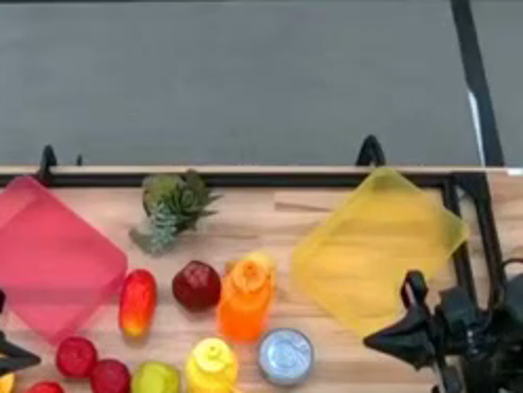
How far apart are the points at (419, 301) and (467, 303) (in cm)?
10.1
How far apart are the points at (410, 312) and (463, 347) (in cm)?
7.8
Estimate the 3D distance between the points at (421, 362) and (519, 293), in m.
0.15
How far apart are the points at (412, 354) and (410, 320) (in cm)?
4.6
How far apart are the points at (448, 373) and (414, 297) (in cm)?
13.3
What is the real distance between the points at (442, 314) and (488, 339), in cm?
6.4
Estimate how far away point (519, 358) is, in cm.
90.0
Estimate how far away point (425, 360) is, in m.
0.85
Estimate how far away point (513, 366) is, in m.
0.90
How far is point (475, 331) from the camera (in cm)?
79.2
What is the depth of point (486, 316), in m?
0.86
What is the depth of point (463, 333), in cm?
79.7
